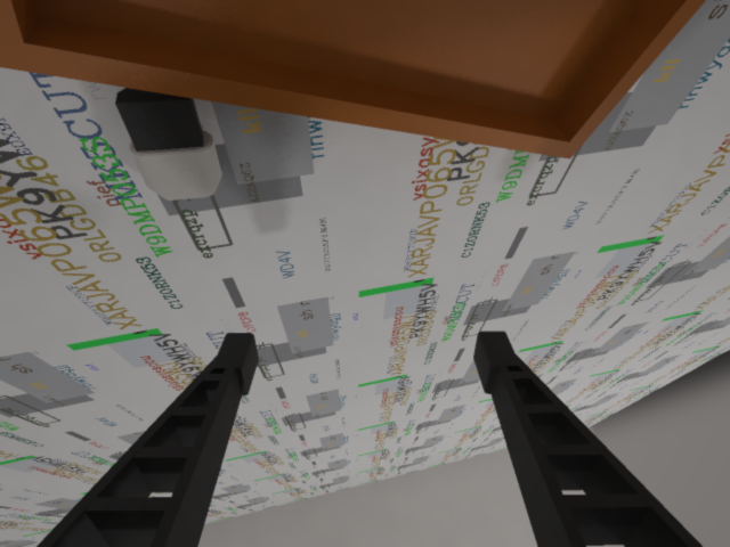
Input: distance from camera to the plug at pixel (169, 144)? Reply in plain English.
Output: That's 12.0 cm.
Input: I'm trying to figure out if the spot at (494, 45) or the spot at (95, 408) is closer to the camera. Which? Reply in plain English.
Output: The closer one is the spot at (494, 45).
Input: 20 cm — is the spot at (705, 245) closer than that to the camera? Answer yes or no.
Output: no
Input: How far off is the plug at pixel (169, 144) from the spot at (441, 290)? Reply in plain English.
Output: I get 17.3 cm.
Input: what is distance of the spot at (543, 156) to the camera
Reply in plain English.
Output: Depth: 17.3 cm.
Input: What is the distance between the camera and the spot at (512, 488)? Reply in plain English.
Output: About 86.7 cm.
